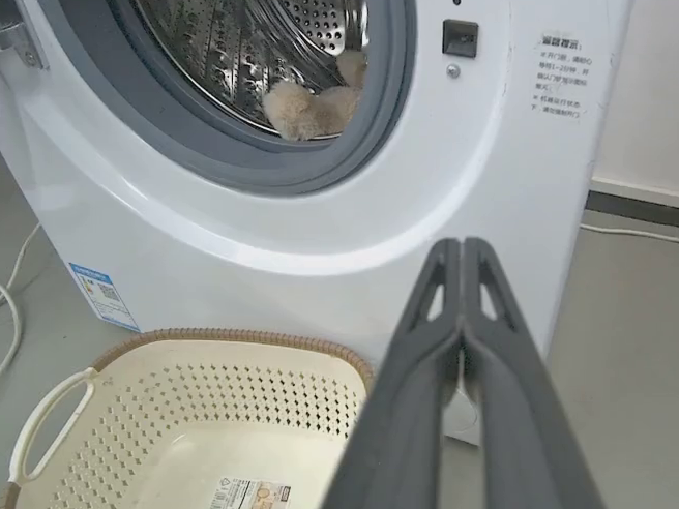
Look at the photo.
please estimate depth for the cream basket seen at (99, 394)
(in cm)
approximately 59.6 centimetres
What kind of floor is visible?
The floor is plain, smooth and grey.
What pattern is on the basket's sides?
Rows of small holes
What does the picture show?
A dark gripper points toward an open white front-loading washing machine with something fluffy and beige in its drum, and a cream basket sits in front of it.
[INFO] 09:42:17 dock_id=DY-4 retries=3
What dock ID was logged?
DY-4
